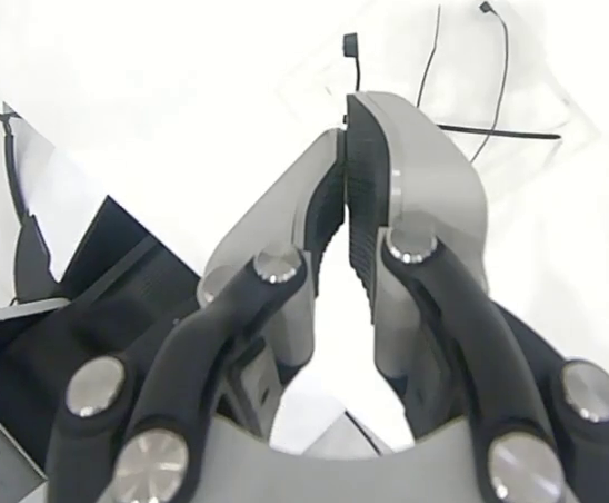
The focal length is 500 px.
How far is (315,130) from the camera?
0.248 meters

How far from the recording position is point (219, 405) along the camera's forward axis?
0.079m

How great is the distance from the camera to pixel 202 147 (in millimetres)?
281

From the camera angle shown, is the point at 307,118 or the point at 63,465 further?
the point at 307,118

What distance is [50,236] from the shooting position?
2.935 feet

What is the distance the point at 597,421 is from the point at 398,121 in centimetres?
6.3

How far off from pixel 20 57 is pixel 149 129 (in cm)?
10.7

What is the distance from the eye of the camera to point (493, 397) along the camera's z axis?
0.069 m

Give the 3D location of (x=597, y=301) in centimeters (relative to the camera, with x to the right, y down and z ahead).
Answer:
(13.2, 2.0, 22.4)

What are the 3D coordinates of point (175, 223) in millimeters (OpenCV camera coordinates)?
(-76, -21, 309)

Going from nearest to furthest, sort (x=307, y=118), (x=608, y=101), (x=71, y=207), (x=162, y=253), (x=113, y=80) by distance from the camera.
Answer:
(x=608, y=101) → (x=307, y=118) → (x=113, y=80) → (x=162, y=253) → (x=71, y=207)

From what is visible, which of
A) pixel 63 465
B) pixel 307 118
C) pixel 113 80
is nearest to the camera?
pixel 63 465

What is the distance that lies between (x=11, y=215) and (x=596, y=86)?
5.110 feet

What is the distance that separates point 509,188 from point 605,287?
0.059 metres

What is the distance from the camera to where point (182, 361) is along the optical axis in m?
0.077

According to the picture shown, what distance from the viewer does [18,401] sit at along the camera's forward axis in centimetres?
69.8

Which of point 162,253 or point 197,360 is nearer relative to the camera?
point 197,360

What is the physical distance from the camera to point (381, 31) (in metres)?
0.213

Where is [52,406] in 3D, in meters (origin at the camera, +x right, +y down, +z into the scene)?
(-0.301, 0.170, 0.703)

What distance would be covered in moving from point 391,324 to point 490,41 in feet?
0.519

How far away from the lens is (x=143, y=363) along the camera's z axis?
0.274 ft

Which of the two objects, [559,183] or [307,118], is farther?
[307,118]

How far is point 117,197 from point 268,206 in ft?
0.807
